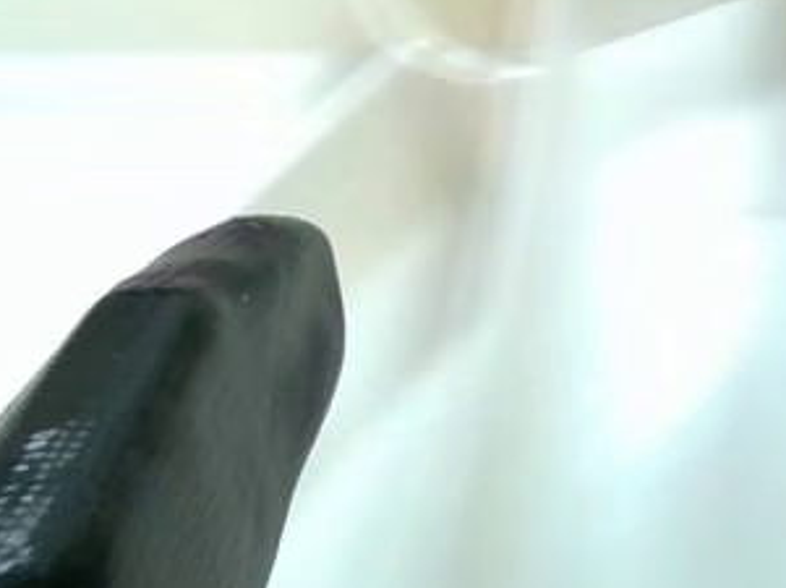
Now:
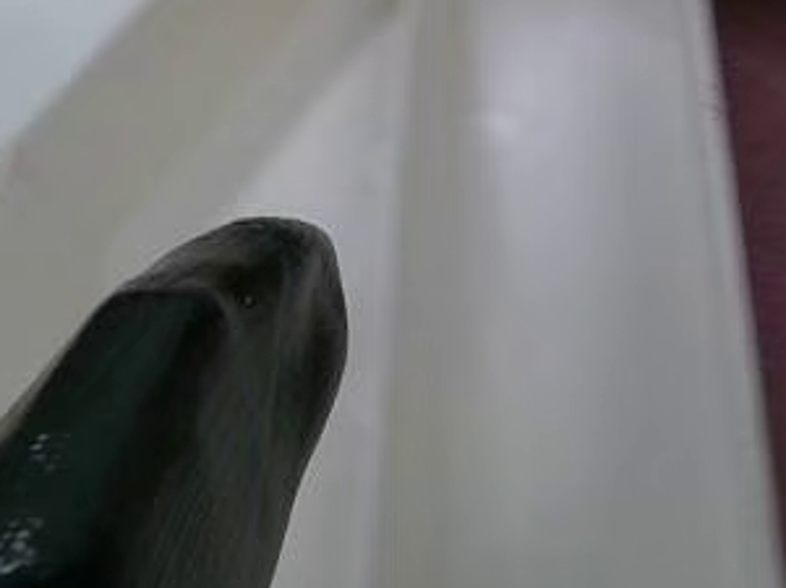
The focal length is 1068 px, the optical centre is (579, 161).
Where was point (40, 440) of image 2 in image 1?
on the gripper
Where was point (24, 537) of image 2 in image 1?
on the gripper
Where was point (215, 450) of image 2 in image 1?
on the gripper
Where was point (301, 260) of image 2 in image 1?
on the gripper
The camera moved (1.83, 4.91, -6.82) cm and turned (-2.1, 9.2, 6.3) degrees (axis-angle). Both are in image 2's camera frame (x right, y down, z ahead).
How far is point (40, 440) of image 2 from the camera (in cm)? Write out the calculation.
In image 1: it moves with the camera, so can't triangulate
Estimated depth ≈ 6.0 cm
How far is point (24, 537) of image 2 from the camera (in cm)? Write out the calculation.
In image 1: it moves with the camera, so can't triangulate
Estimated depth ≈ 5.6 cm
